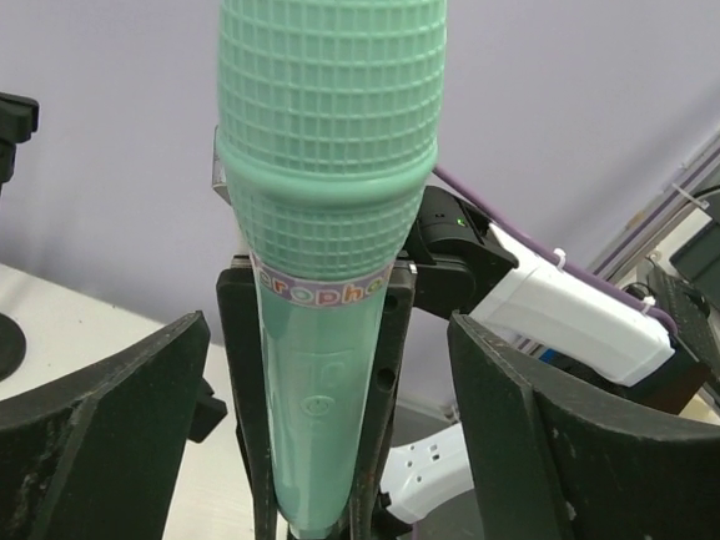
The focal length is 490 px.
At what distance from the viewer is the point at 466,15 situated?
529mm

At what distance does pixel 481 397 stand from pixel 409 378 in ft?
2.46

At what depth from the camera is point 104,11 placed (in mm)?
507

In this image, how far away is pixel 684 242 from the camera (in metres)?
2.45

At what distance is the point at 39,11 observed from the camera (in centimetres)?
50.4

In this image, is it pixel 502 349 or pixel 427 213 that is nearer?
pixel 502 349

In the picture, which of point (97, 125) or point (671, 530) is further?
point (97, 125)

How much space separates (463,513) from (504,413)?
73.3cm

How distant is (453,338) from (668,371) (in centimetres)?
32.1

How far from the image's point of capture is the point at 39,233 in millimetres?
657

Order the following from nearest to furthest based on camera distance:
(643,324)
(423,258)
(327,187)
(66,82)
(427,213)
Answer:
(327,187) → (423,258) → (427,213) → (643,324) → (66,82)

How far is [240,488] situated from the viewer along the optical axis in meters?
0.58

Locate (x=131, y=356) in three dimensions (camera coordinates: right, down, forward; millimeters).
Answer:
(-50, 19, 106)

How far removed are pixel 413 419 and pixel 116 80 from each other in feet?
2.17

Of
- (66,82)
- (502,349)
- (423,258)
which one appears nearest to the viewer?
(502,349)

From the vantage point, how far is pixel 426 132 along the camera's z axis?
0.315ft

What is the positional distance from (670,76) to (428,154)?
0.63m

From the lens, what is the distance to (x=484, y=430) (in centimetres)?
11.2

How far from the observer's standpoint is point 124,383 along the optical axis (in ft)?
0.31

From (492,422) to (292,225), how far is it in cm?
6.0

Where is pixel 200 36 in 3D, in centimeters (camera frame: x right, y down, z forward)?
(-17.6, -25.6, 52.6)

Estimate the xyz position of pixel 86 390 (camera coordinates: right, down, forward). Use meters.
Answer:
(-0.049, 0.022, 0.086)

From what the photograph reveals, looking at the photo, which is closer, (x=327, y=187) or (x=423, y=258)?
(x=327, y=187)
